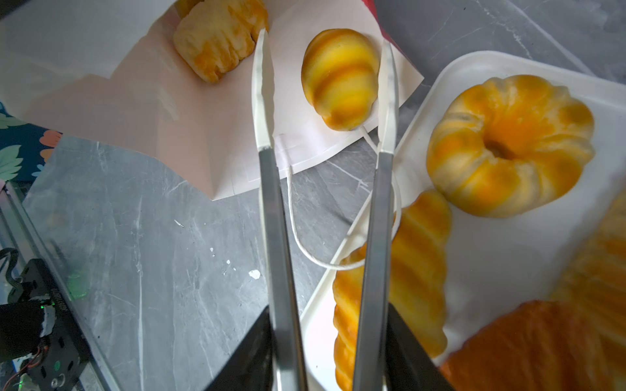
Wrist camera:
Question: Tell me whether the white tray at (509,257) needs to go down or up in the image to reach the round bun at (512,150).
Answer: Up.

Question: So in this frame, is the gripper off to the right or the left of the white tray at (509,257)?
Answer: Left.

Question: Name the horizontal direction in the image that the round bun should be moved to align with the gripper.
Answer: Left.

